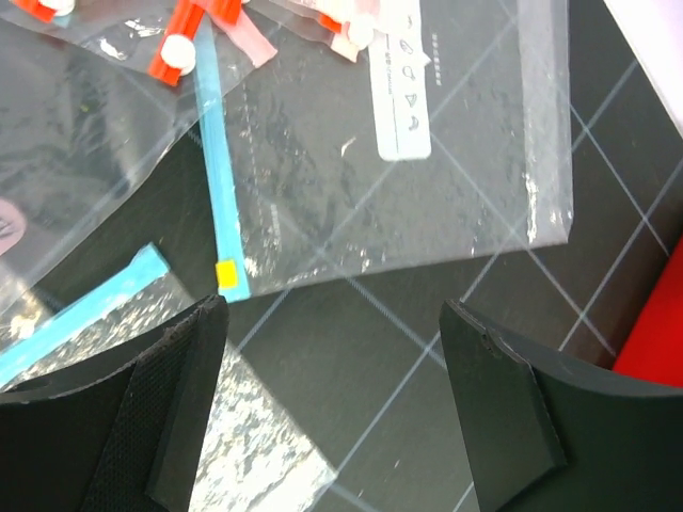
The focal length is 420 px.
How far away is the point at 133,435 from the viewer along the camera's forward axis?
81mm

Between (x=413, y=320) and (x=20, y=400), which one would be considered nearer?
(x=20, y=400)

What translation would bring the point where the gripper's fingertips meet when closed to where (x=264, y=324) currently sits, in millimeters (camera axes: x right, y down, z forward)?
(-42, 20, 93)

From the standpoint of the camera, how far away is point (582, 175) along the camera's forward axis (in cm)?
32.8

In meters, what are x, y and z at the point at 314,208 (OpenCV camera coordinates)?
(-0.017, -0.029, 0.246)

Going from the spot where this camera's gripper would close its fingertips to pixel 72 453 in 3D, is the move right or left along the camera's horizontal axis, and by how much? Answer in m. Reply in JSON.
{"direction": "left", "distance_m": 0.037}

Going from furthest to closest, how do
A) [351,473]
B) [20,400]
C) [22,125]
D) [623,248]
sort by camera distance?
1. [623,248]
2. [351,473]
3. [22,125]
4. [20,400]

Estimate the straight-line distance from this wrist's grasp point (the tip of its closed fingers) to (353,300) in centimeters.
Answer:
11.4

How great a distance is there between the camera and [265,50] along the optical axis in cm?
22.5

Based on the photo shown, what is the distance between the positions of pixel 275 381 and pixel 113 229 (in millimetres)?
121

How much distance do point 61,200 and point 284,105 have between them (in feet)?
0.401

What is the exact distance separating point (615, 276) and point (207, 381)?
0.353 metres

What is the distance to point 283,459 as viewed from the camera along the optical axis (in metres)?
0.252

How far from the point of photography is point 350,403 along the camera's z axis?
267mm

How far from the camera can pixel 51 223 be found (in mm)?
196

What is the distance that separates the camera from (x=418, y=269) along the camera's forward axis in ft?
0.912

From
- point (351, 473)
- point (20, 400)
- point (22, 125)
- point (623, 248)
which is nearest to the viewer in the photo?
point (20, 400)

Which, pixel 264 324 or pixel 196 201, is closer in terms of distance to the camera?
pixel 196 201

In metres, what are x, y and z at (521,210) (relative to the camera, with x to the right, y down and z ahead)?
(0.130, -0.035, 0.305)

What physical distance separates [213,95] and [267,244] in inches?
3.29

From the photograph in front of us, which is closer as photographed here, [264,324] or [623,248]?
[264,324]

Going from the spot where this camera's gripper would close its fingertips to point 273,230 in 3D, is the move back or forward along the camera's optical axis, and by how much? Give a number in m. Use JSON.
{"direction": "forward", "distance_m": 0.088}

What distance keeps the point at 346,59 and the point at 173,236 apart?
143 millimetres

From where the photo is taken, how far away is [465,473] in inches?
12.11

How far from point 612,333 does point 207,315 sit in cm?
35.8

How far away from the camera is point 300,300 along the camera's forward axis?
24.9 cm

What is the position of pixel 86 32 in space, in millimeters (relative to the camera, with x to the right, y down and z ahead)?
(-118, -105, 192)
